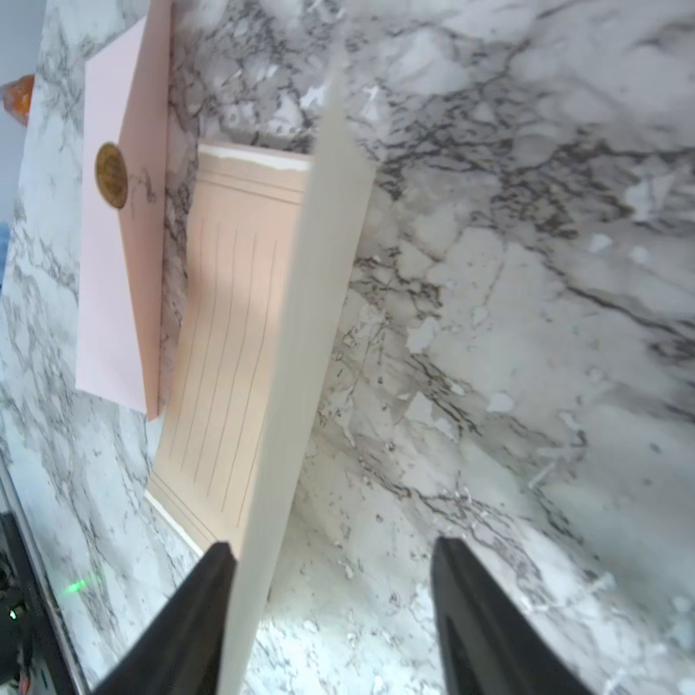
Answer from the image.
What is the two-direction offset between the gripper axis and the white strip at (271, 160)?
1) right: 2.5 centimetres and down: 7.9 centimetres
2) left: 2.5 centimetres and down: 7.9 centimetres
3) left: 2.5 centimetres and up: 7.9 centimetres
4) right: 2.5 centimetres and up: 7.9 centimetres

3

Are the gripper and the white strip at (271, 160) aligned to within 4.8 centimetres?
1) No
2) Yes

1

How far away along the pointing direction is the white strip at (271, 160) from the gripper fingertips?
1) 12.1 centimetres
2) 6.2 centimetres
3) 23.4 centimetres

1

